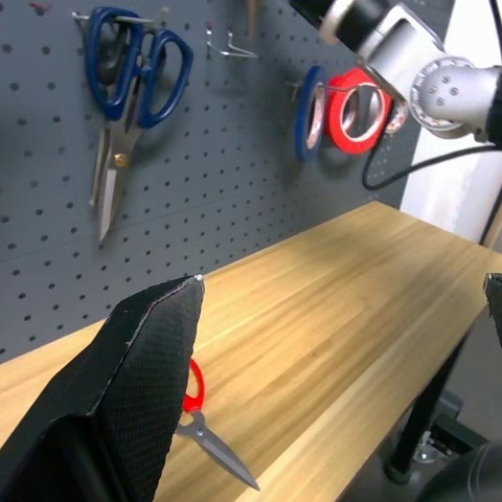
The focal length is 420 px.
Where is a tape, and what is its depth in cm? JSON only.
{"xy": [309, 131], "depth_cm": 51.6}
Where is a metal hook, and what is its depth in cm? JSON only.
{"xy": [234, 51], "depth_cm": 40.2}
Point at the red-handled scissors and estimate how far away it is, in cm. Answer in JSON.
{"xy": [197, 429], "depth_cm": 33.1}
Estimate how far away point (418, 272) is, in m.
0.605
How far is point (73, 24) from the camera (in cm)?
28.9
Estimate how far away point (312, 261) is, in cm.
58.0
